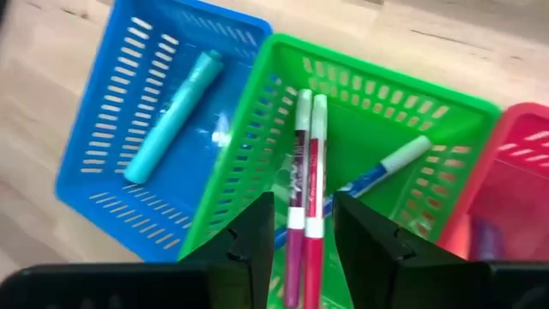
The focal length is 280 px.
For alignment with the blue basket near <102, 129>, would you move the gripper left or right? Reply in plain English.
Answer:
The blue basket near <102, 129> lies to the gripper's left.
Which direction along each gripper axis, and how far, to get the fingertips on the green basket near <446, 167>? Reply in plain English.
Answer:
To land the fingertips on the green basket near <446, 167>, translate the gripper 7.1 cm to the right, 0.3 cm up and 2.9 cm forward.
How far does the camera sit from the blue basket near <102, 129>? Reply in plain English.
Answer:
The blue basket near <102, 129> sits 19.9 cm from the camera.
